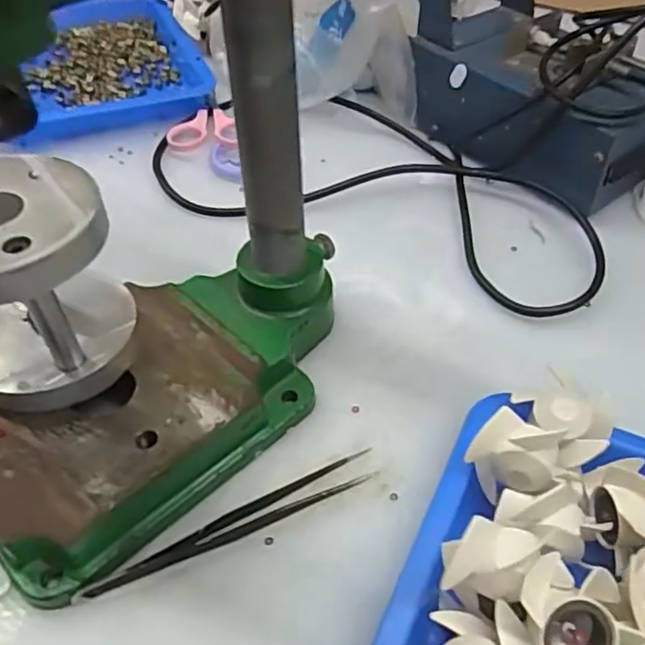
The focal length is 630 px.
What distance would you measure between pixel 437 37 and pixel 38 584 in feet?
1.380

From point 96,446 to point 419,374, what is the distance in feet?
0.522

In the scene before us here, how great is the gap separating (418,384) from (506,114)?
8.25 inches

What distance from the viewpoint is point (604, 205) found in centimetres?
42.1

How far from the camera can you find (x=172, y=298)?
33.6cm

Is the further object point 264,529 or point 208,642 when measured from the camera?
point 264,529

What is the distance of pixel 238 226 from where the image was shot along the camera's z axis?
0.417 metres

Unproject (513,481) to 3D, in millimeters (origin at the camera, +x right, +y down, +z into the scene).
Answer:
(78, 64, 246)

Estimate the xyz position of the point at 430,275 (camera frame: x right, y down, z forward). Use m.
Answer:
(0.068, -0.029, 0.381)

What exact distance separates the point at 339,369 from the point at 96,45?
425 millimetres

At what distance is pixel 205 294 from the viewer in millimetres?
341

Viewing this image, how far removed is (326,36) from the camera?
1.634 feet

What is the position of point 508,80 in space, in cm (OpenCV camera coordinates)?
(12.8, -16.5, 41.6)

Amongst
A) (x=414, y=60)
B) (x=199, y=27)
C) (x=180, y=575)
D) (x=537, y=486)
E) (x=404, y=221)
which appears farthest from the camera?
(x=199, y=27)

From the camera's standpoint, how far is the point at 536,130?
401 millimetres

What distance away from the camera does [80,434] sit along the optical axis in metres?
0.279

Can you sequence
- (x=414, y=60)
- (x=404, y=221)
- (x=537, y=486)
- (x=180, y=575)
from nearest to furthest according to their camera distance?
(x=537, y=486) < (x=180, y=575) < (x=404, y=221) < (x=414, y=60)

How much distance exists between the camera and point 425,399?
319 mm

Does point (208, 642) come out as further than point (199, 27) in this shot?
No

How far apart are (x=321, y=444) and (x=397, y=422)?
40mm

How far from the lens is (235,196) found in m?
0.437

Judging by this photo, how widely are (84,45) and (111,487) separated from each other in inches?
18.71

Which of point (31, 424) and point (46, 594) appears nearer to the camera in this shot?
point (46, 594)
